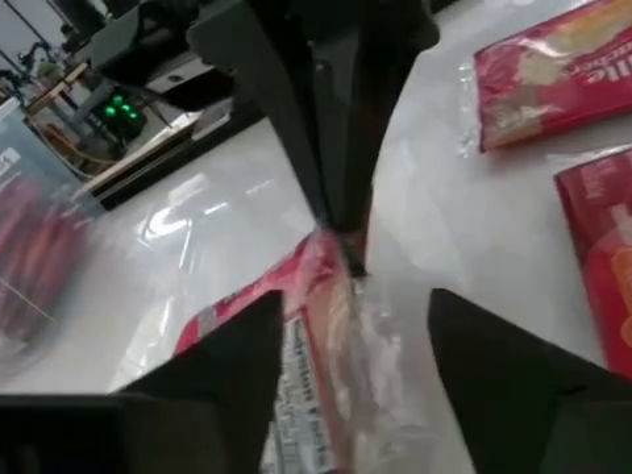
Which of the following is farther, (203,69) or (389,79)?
(203,69)

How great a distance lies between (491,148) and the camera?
21.4cm

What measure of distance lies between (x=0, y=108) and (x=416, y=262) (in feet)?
1.37

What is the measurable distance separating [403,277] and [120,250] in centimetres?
31.2

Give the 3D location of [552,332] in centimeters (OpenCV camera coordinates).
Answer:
(8.1, 3.3, 14.4)

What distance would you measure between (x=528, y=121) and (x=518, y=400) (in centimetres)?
17.9

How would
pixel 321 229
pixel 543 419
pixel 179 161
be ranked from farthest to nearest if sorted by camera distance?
pixel 179 161 → pixel 321 229 → pixel 543 419

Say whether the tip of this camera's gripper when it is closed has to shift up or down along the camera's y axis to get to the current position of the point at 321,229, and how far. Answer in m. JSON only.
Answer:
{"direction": "up", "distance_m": 0.022}

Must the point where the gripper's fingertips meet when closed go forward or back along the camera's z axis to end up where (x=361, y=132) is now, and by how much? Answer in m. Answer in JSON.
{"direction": "forward", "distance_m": 0.023}

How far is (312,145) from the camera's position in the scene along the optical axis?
0.13 metres

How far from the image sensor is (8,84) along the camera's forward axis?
394.9 cm

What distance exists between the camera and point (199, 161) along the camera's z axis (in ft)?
1.54

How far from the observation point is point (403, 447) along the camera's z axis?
13.5cm

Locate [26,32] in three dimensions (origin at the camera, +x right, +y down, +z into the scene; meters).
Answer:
(-2.646, -1.875, 3.901)

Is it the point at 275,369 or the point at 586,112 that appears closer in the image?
the point at 275,369

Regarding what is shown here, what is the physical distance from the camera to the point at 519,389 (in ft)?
0.22

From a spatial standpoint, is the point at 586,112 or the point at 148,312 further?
the point at 148,312

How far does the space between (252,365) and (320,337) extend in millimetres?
42

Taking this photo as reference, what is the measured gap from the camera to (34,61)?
3.97m

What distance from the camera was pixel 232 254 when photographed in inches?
11.64

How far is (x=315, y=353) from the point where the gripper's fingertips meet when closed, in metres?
0.01

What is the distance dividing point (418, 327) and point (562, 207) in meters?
0.07

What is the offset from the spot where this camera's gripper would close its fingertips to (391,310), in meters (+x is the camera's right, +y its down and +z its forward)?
(0.020, 0.009, 0.062)

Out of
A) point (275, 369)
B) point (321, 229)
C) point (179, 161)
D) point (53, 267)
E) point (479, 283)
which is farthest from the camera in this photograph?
point (179, 161)

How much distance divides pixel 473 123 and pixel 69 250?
0.38 meters

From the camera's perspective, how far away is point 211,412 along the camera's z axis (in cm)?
5.7

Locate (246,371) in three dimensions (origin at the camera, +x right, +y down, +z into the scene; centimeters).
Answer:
(-1.2, 2.3, 7.2)
